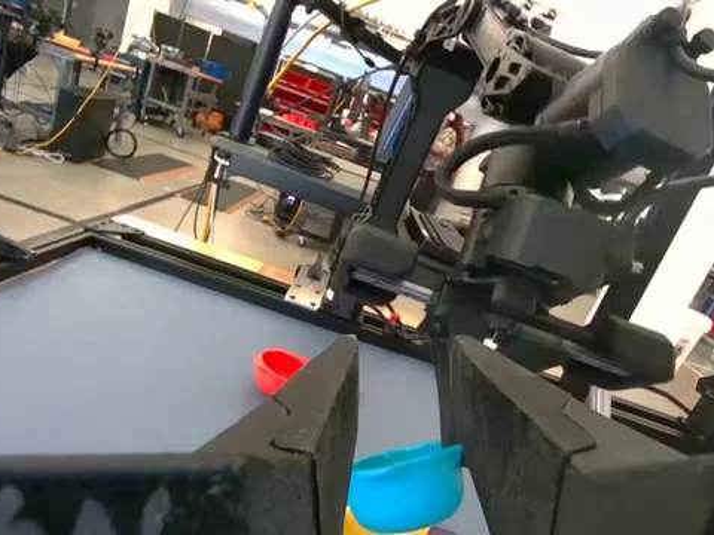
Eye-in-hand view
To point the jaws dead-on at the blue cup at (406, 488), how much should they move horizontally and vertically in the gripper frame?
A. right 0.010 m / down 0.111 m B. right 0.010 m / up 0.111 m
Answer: A
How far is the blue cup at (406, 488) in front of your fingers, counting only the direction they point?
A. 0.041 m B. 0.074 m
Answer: B
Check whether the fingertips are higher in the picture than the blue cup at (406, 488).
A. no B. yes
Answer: B
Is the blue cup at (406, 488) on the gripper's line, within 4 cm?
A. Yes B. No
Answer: B
